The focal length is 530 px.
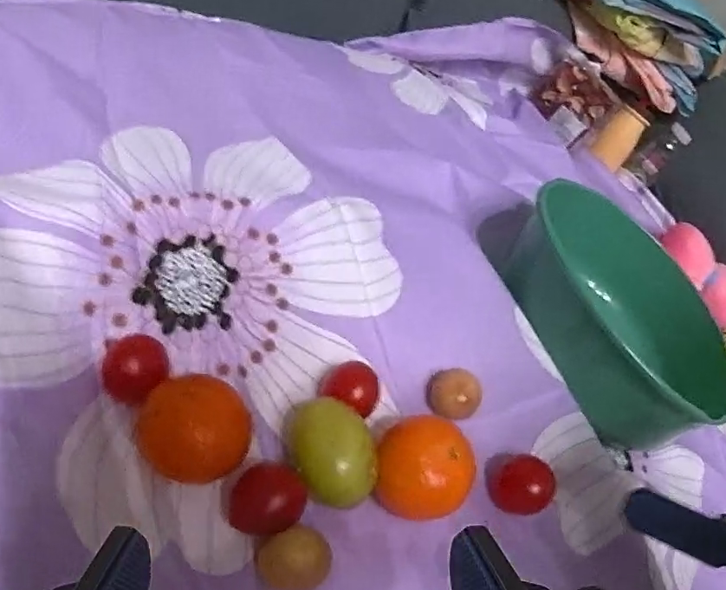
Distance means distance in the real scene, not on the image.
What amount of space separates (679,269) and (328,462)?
357mm

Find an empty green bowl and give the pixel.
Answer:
[621,320]

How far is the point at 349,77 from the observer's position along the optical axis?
50.1 centimetres

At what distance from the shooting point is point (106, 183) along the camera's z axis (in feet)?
0.746

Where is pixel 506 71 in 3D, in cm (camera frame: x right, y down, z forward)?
(20.7, -32.4, 70.0)

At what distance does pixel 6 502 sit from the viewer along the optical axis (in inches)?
4.99

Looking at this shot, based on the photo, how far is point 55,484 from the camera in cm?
14.3

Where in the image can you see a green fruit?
(333, 452)

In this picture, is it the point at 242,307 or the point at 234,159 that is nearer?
the point at 242,307

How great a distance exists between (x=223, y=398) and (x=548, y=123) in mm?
672

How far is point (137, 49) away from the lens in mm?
372

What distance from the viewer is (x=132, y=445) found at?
0.594ft

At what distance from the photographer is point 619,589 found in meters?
0.222

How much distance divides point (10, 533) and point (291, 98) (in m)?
0.375

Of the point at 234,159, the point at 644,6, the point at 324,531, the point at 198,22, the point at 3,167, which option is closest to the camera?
the point at 324,531

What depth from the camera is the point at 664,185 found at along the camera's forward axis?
2.661 feet

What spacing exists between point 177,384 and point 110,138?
0.563 feet

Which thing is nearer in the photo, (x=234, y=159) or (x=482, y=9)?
(x=234, y=159)

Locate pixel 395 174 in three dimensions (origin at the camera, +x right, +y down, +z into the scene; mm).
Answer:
(25, -90, 393)
